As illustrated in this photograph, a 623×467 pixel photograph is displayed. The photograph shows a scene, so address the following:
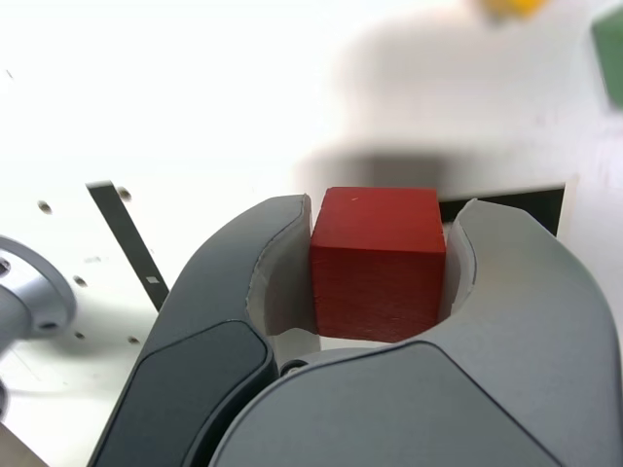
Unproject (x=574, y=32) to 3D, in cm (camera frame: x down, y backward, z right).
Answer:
(-9.1, -17.1, 12.1)

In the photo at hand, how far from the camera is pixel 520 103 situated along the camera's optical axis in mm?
190

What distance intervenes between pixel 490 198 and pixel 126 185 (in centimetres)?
22.4

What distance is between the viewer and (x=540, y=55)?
177mm

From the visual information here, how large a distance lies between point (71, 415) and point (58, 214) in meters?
0.282

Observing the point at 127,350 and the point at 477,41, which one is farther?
the point at 127,350

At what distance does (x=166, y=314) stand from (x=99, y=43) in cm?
18.5

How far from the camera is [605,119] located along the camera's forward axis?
189 millimetres

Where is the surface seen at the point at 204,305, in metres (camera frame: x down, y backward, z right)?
(0.015, -0.079, -0.022)

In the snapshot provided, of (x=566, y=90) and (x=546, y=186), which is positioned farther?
(x=546, y=186)

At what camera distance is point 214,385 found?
6.4cm

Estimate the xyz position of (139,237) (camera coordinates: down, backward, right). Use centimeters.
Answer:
(0.3, -26.6, -11.9)

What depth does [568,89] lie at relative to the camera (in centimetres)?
18.4

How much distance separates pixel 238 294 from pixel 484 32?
0.172 meters

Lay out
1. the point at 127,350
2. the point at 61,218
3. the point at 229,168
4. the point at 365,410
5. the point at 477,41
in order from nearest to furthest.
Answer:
the point at 365,410, the point at 477,41, the point at 229,168, the point at 61,218, the point at 127,350

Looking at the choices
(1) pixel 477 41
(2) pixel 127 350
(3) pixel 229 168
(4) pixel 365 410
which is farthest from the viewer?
(2) pixel 127 350

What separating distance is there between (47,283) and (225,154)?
0.609 feet

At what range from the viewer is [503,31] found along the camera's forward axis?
0.174 meters

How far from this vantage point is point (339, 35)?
183mm

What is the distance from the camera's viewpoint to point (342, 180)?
0.224 meters

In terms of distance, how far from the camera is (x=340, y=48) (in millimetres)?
186

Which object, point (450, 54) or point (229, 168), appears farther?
point (229, 168)

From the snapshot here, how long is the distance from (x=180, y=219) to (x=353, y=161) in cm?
12.1
